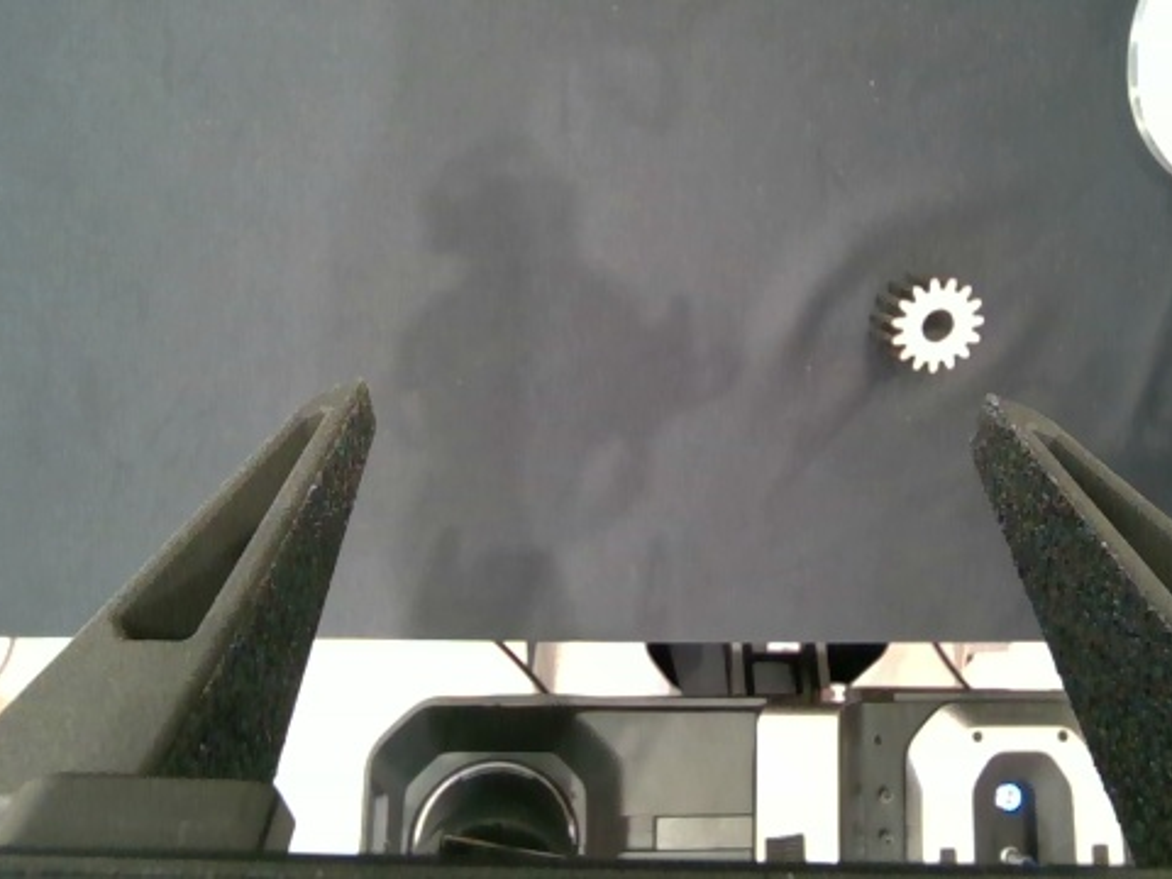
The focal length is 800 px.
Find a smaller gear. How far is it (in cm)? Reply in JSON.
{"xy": [926, 313], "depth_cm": 34.5}
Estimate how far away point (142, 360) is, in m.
0.34
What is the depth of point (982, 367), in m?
0.38
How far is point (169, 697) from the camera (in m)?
0.07
